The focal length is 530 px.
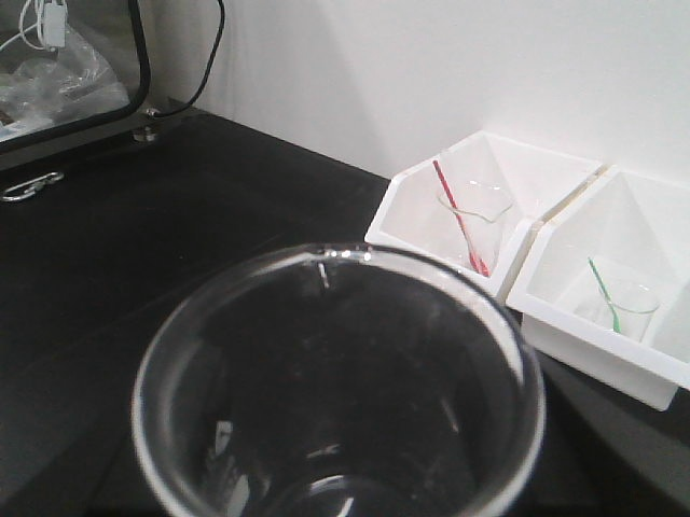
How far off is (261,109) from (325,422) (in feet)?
2.918

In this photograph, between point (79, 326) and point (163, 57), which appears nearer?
point (79, 326)

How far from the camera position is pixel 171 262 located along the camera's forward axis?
62.5 centimetres

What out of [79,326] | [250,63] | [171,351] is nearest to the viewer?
[171,351]

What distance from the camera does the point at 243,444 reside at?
0.106 metres

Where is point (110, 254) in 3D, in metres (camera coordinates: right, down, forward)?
(-0.278, 0.017, 0.637)

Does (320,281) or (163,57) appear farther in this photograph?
(163,57)

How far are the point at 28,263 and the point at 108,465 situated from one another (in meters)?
0.636

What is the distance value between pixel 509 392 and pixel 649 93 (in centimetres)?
58.3

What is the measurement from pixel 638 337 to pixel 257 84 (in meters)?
0.708

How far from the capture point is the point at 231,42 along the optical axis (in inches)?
36.80

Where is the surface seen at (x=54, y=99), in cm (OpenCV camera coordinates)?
(-44.4, -21.7, 82.3)

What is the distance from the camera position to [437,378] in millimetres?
109

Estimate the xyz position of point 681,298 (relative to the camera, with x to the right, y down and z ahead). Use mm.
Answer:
(354, 61, 563)

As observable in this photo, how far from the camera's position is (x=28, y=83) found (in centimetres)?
79.3

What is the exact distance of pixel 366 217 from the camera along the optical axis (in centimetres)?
71.0

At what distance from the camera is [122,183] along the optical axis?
0.795 meters

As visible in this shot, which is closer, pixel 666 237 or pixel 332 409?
pixel 332 409

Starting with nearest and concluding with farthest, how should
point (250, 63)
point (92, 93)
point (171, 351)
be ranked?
point (171, 351) < point (92, 93) < point (250, 63)

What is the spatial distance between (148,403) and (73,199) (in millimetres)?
756

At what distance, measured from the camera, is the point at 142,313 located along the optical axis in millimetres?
547

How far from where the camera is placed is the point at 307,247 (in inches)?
4.57

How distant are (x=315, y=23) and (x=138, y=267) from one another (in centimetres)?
44.6
